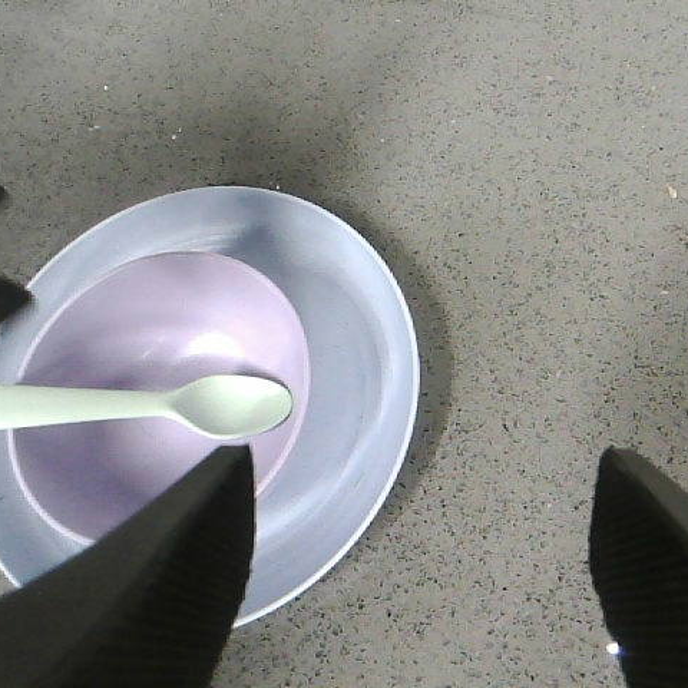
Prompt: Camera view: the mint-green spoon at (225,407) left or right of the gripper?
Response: It's left for the mint-green spoon at (225,407).

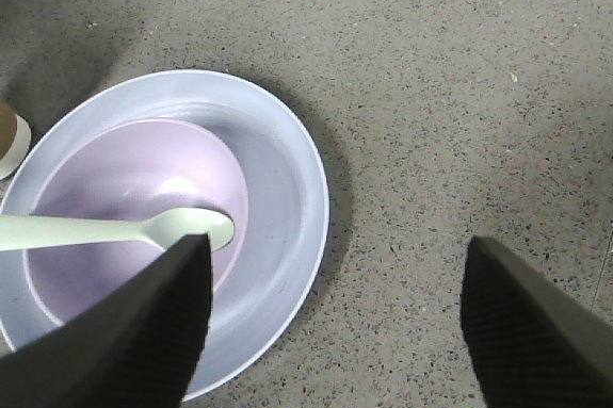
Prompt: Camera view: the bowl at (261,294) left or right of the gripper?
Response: It's left for the bowl at (261,294).

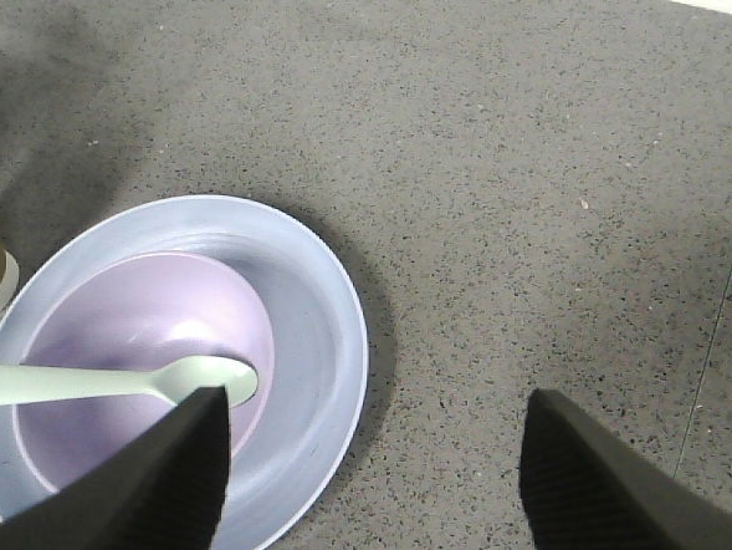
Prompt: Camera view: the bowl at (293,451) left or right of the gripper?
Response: It's left for the bowl at (293,451).

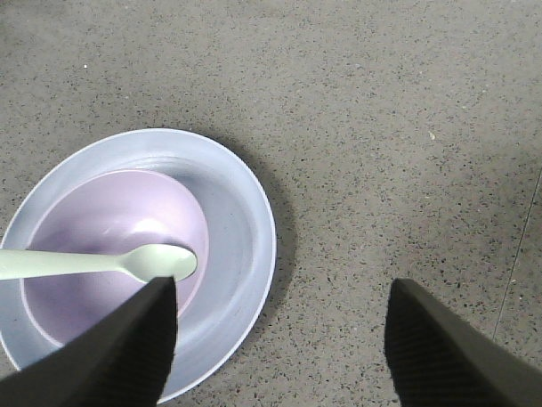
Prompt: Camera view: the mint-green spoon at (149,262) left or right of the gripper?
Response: It's left for the mint-green spoon at (149,262).

